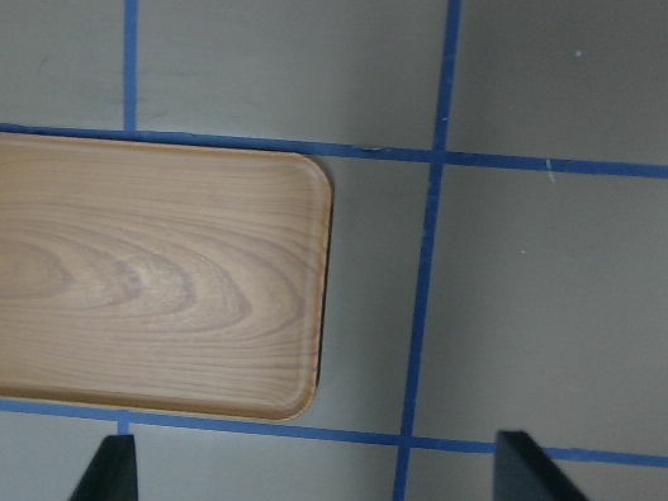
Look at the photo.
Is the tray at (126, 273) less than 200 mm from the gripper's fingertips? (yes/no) no
